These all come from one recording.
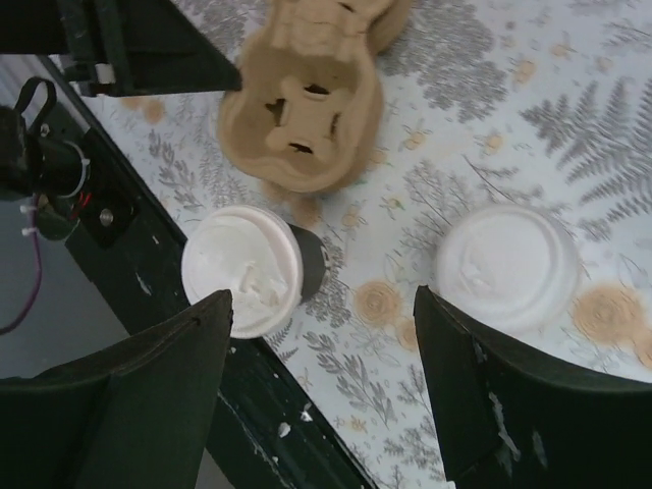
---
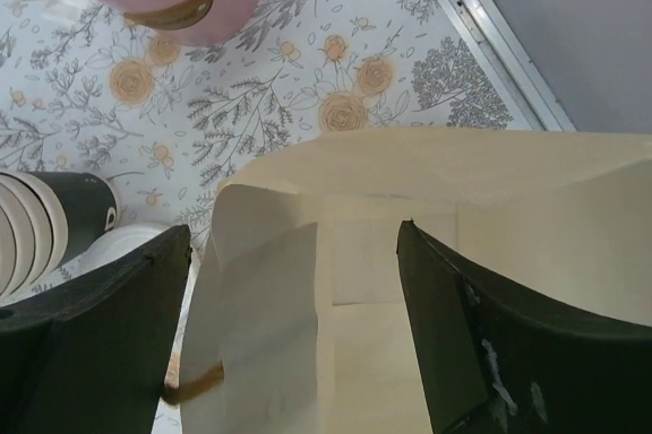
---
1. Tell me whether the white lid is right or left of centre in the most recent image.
left
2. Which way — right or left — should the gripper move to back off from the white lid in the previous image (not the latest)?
left
